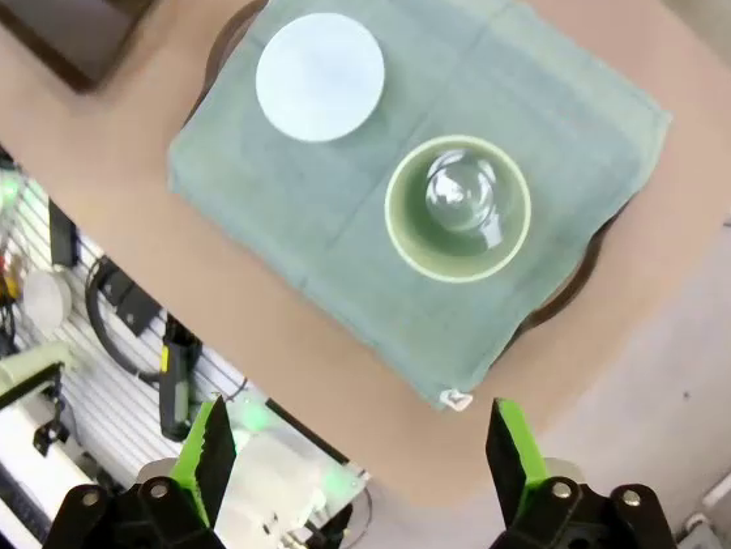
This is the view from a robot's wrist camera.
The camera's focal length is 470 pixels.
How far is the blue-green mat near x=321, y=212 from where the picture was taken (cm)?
Depth: 45.5 cm.
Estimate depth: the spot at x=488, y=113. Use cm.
Around 40.1 cm.
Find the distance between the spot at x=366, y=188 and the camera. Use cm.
Somewhere near 44.2 cm.
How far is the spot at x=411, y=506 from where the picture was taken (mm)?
That's 1497 mm.
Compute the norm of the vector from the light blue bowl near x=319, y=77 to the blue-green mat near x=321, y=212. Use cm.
Just about 13.1 cm.
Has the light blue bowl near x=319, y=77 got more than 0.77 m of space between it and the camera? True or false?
false
